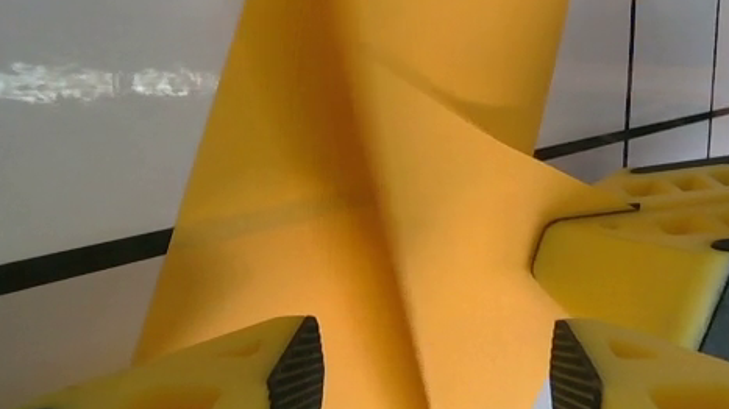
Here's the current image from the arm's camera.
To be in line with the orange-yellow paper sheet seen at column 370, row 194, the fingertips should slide 0.5 inches to the left.
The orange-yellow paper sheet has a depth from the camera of 4.9 inches.
